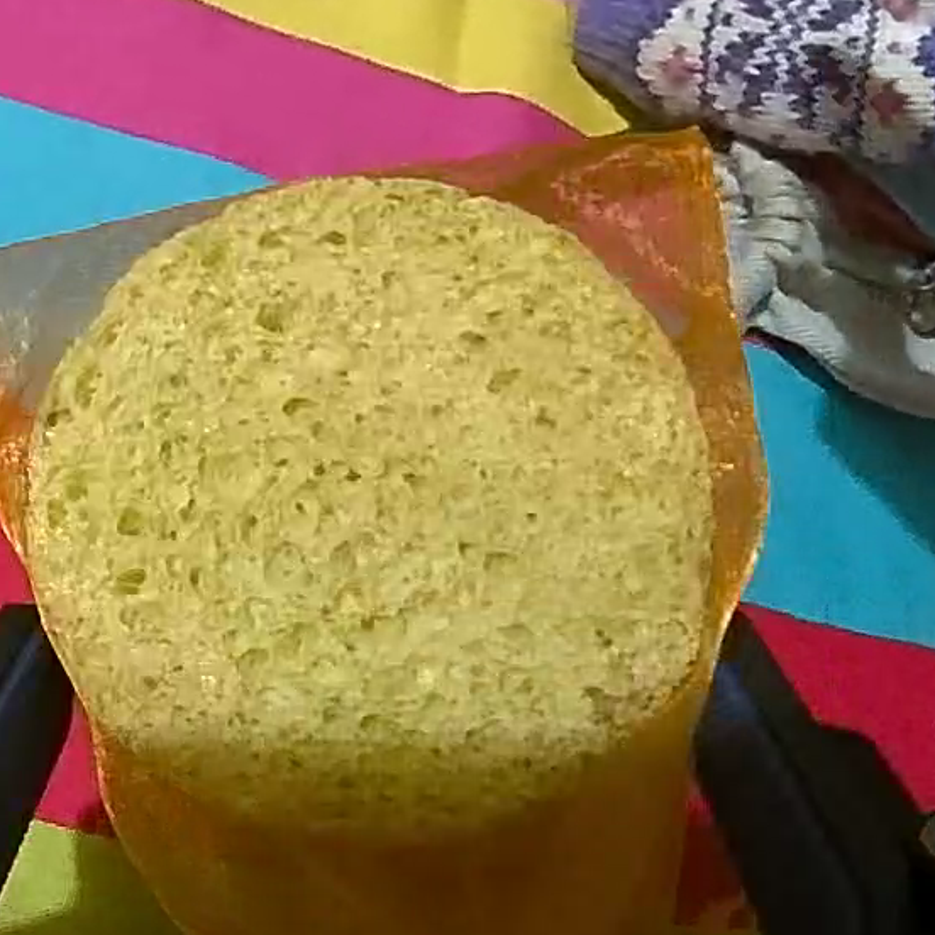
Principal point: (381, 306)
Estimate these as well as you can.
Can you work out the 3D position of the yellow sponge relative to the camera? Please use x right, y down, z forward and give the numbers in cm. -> [0.0, 1.4, 10.8]
